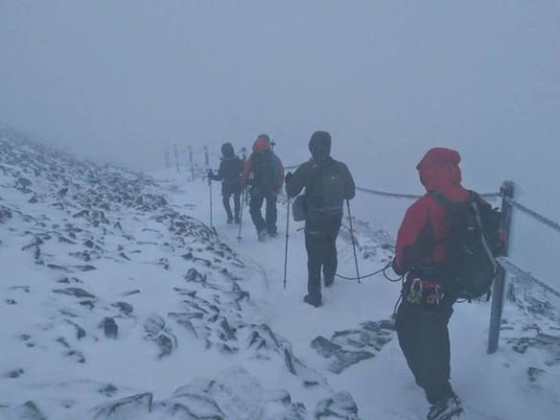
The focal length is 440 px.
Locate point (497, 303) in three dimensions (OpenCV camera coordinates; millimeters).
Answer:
(2526, 1087, 5094)

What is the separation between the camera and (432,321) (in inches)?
181

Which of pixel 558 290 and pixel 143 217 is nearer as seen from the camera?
pixel 558 290

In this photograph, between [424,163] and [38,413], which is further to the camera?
[424,163]

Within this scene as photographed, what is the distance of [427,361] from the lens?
450 cm

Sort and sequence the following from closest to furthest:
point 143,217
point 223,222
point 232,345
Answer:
point 232,345
point 143,217
point 223,222

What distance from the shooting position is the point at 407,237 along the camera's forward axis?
4.38 metres

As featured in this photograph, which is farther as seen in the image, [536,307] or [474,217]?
[536,307]

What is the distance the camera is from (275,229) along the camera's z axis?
38.3ft

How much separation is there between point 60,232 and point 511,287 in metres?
8.58

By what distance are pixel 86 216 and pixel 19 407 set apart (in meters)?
7.19

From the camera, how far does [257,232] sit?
468 inches

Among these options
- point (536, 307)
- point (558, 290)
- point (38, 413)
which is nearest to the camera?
point (38, 413)

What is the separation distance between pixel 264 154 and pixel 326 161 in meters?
3.77

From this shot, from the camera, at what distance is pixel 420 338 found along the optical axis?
462cm

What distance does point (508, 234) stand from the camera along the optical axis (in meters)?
4.82

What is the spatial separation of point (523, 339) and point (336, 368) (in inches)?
97.5

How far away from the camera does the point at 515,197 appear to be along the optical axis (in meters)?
4.75

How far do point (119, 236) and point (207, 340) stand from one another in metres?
4.72

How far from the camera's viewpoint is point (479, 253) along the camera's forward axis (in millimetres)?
4201

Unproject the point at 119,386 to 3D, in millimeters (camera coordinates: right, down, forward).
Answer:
(-1371, 1511, 3812)

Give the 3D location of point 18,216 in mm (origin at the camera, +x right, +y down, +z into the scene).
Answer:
(-4954, 118, 8509)

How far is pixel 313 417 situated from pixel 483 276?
2076 millimetres
